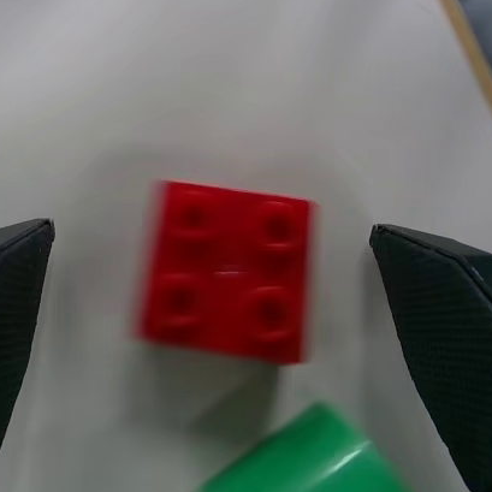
- the red brick width (cm): 3.1
- the red brick depth from viewpoint (cm): 9.2
